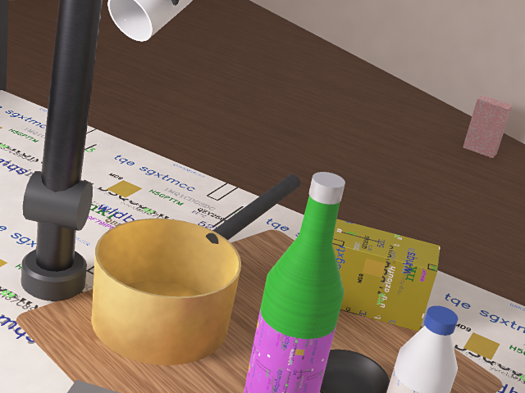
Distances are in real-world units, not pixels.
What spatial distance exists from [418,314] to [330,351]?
0.497 ft

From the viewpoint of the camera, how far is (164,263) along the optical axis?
1.11m

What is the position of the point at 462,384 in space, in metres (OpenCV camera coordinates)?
(0.239, 0.226, 1.044)

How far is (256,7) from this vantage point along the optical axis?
4522 mm

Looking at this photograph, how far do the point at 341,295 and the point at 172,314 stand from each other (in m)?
0.22

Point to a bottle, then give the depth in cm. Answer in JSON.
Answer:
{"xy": [300, 301], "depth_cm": 80.4}

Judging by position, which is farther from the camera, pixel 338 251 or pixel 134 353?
pixel 338 251

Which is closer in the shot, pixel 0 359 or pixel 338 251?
pixel 0 359

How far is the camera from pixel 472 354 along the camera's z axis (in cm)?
110.2

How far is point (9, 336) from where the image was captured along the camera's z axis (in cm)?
98.8

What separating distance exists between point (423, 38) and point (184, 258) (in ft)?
9.37

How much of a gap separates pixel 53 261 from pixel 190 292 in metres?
0.18

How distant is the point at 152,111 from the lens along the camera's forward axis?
312.1 centimetres

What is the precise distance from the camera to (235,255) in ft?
3.41

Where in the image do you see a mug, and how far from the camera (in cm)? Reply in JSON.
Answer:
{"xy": [137, 18], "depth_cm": 128.2}

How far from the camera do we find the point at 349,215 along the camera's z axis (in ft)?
8.75

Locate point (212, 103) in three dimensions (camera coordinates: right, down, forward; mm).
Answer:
(-187, -351, 3281)

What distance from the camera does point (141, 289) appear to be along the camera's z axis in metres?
1.10

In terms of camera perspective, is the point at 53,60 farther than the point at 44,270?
No
